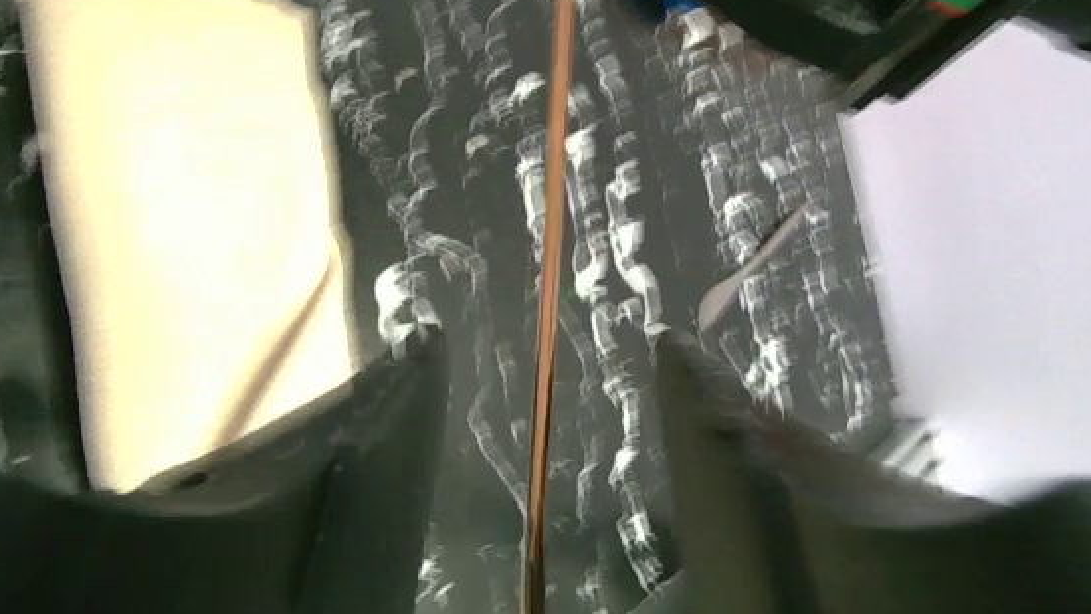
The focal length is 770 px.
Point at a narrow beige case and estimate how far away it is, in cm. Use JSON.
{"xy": [179, 105], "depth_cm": 25.3}
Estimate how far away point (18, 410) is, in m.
0.226
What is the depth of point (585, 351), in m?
0.421
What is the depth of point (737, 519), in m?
0.085
